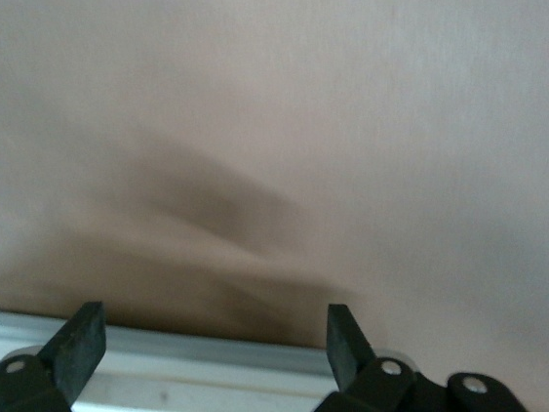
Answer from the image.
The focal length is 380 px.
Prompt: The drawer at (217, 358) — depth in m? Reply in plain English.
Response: Approximately 0.218 m.

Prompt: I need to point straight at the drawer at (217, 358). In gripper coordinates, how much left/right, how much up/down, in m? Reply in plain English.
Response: Go 0.003 m to the left and 0.045 m down.

